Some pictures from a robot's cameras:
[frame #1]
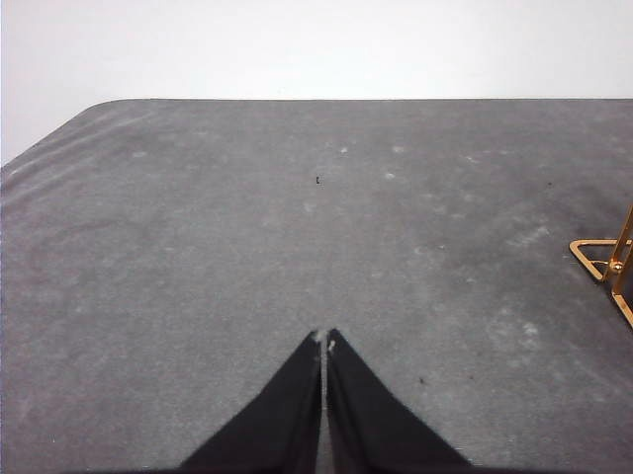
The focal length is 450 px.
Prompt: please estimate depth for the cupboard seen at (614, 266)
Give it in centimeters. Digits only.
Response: 31.0

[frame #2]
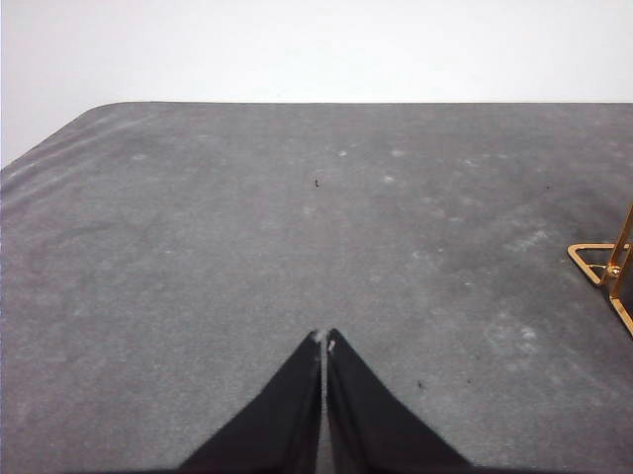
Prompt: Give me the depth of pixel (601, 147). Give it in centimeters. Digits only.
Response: 53.8

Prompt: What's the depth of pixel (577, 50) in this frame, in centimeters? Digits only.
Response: 64.5

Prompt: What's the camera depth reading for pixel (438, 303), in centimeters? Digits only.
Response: 31.1

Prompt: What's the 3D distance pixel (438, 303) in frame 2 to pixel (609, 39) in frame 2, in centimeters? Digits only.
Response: 56.3

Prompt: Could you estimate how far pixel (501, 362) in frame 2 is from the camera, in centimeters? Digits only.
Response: 26.8

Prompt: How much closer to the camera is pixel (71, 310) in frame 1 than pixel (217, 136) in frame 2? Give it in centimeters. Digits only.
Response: 27.4

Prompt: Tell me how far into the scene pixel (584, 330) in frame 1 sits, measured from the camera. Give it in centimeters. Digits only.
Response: 28.6

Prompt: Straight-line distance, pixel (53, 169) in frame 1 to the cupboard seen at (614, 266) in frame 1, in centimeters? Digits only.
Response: 53.5

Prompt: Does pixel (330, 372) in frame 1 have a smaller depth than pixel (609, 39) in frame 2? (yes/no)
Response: yes

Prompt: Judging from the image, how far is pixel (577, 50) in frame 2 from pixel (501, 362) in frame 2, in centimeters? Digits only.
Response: 57.1

